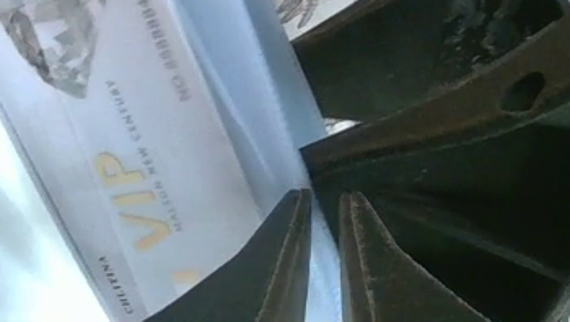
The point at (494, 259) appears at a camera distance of fifteen centimetres.
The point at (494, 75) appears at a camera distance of thirteen centimetres.
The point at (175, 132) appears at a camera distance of sixteen centimetres.
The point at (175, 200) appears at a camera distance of sixteen centimetres.
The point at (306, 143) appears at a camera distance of sixteen centimetres.
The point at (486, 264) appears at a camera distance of fifteen centimetres.
